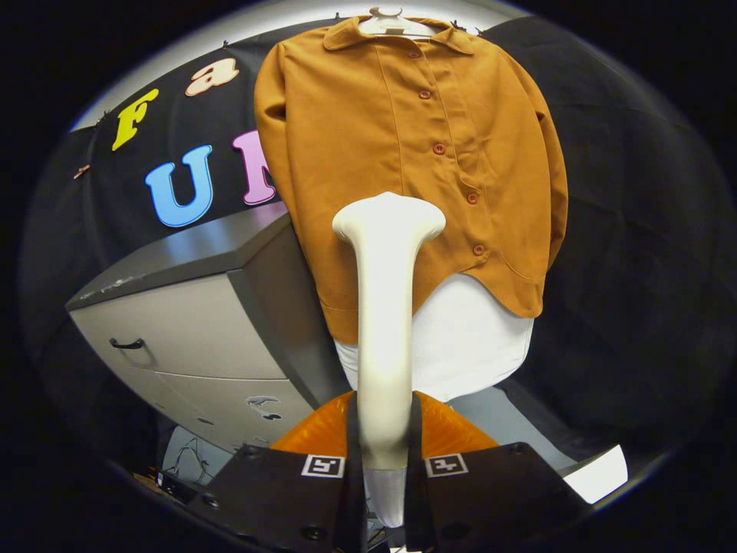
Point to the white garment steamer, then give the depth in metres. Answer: x=384, y=323, 0.13 m
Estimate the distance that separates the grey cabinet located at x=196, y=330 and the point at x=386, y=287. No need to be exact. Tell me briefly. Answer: Best guess: 0.22 m.
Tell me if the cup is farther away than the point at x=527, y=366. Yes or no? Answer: I can't spot any cup.
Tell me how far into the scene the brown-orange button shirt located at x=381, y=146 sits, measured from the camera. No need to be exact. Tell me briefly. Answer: 0.27 m or so.
